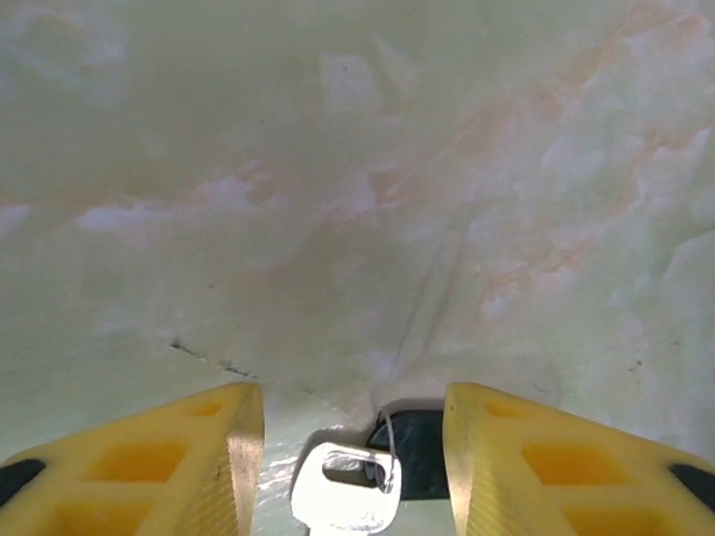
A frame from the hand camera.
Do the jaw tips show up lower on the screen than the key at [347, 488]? No
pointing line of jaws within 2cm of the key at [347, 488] No
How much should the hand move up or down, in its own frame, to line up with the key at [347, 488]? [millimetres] 46mm down
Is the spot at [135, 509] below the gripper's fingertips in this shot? Yes
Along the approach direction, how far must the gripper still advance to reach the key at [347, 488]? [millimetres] 8mm
